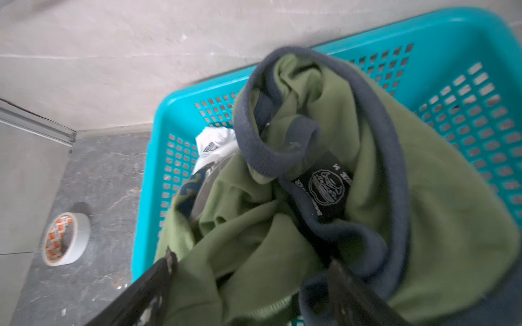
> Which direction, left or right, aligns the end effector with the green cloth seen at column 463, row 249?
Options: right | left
right
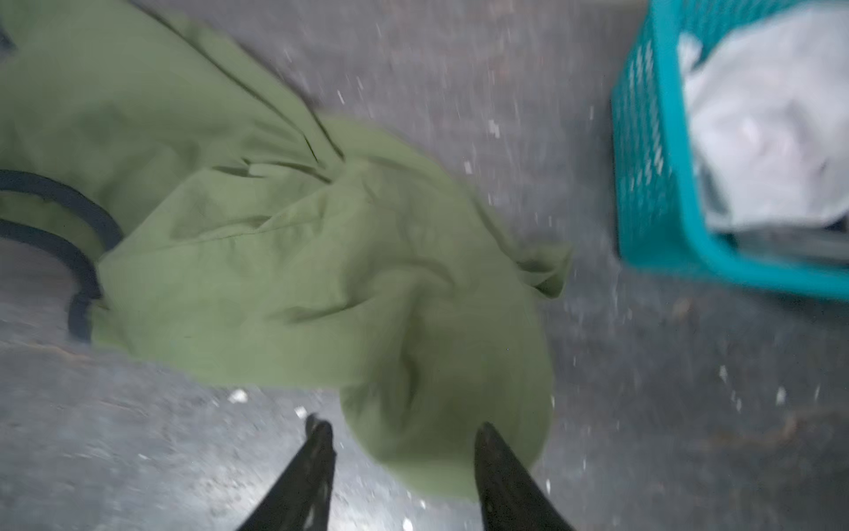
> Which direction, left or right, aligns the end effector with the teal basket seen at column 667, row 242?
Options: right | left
right
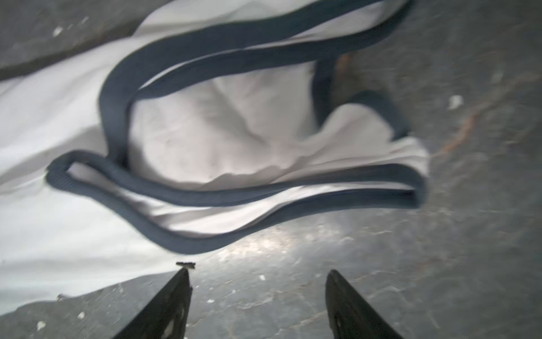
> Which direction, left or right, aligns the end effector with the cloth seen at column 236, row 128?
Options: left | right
left
